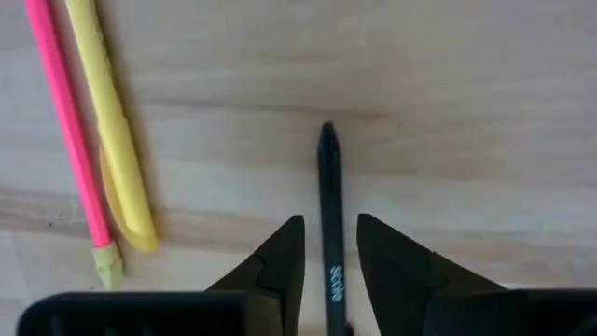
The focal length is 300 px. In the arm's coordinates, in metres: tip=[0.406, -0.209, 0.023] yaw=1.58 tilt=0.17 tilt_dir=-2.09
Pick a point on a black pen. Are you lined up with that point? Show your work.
Black pen: at (329, 187)
Spot straight below the gripper: (333, 197)
Gap right in the picture ≈ -0.002 m
Gap up in the picture ≈ 0.005 m
Picture right, in the arm's axes = (cos(yaw), sin(yaw)) = (cos(1.58), sin(1.58)) = (-0.009, 1.000)
Picture up, in the arm's axes = (-sin(yaw), cos(yaw)) = (-1.000, -0.009)
Move = gap right · picture right + gap up · picture up = -0.002 · (-0.009, 1.000) + 0.005 · (-1.000, -0.009) = (-0.005, -0.002) m
New position = tip + move = (0.406, -0.209) + (-0.005, -0.002) = (0.401, -0.211) m
Length of the move = √((-0.005)² + (-0.002)²) = 0.005 m
Lined up (within 0.02 m)? 0.005 < 0.02, so yes
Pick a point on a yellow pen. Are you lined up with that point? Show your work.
Yellow pen: at (106, 132)
Spot straight below the gripper: (333, 197)
Gap right in the picture ≈ -0.105 m
Gap up in the picture ≈ 0.029 m
Picture right, in the arm's axes = (cos(yaw), sin(yaw)) = (cos(1.58), sin(1.58)) = (-0.009, 1.000)
Picture up, in the arm's axes = (-sin(yaw), cos(yaw)) = (-1.000, -0.009)
Move = gap right · picture right + gap up · picture up = -0.105 · (-0.009, 1.000) + 0.029 · (-1.000, -0.009) = (-0.028, -0.105) m
New position = tip + move = (0.406, -0.209) + (-0.028, -0.105) = (0.378, -0.314) m
Length of the move = √((-0.028)² + (-0.105)²) = 0.109 m
Lined up (within 0.02 m)? 0.109 ≥ 0.02, so no
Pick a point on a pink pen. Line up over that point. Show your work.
Pink pen: at (66, 122)
Spot straight below the gripper: (333, 197)
Gap right in the picture ≈ -0.129 m
Gap up in the picture ≈ 0.033 m
Picture right, in the arm's axes = (cos(yaw), sin(yaw)) = (cos(1.58), sin(1.58)) = (-0.009, 1.000)
Picture up, in the arm's axes = (-sin(yaw), cos(yaw)) = (-1.000, -0.009)
Move = gap right · picture right + gap up · picture up = -0.129 · (-0.009, 1.000) + 0.033 · (-1.000, -0.009) = (-0.032, -0.129) m
New position = tip + move = (0.406, -0.209) + (-0.032, -0.129) = (0.374, -0.338) m
Length of the move = √((-0.032)² + (-0.129)²) = 0.133 m
Already lined up (within 0.02 m)? 0.133 ≥ 0.02, so no
